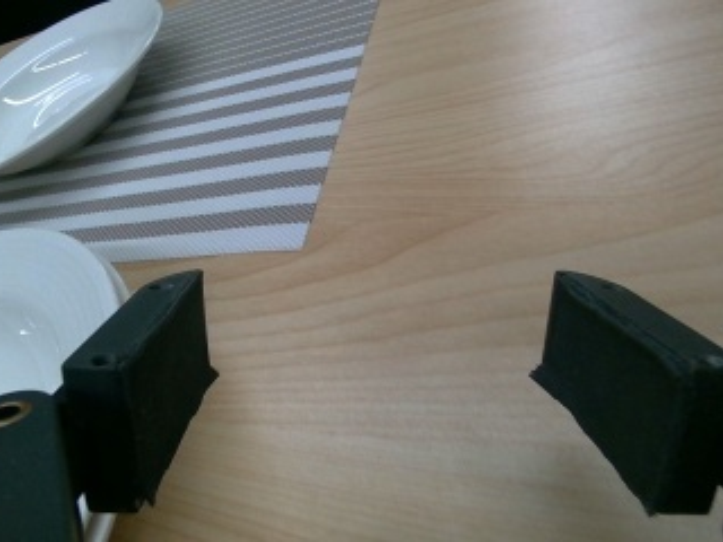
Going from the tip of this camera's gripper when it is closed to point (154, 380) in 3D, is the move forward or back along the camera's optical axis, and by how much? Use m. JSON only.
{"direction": "back", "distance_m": 0.039}

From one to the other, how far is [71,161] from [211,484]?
0.870ft

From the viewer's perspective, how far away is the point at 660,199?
0.541ft

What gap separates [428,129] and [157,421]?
182 mm

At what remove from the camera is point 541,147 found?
0.639ft

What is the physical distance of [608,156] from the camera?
0.596 feet

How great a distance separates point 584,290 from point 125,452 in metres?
0.08

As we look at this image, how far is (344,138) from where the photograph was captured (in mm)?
238

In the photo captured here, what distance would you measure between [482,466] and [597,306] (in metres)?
0.07

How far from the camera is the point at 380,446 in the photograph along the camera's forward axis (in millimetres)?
146

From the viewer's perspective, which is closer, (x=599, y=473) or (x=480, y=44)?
(x=599, y=473)

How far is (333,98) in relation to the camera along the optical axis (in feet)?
0.86

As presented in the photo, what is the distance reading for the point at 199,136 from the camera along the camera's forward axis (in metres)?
0.28

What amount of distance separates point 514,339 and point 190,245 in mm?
151

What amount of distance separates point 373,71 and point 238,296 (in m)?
0.15

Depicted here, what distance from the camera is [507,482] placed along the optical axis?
13.0cm

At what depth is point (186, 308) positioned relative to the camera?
0.285 ft

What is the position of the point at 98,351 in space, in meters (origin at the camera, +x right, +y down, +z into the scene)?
(-0.038, 0.011, 0.068)

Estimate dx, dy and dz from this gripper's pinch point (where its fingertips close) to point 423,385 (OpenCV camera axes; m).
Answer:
(0.016, 0.029, 0.040)

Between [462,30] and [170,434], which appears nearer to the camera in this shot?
[170,434]

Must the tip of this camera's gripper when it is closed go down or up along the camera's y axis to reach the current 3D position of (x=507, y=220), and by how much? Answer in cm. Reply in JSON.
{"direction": "up", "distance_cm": 2.5}

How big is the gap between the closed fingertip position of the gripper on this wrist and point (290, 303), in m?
0.08

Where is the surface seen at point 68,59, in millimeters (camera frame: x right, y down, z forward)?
(-239, -173, 386)

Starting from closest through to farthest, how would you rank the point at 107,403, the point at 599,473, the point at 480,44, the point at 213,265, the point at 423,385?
the point at 107,403, the point at 599,473, the point at 423,385, the point at 213,265, the point at 480,44

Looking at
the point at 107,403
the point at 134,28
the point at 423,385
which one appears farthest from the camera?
the point at 134,28

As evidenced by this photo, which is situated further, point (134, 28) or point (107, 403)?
point (134, 28)

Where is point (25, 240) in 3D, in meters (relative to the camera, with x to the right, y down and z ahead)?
(-0.126, -0.011, 0.177)
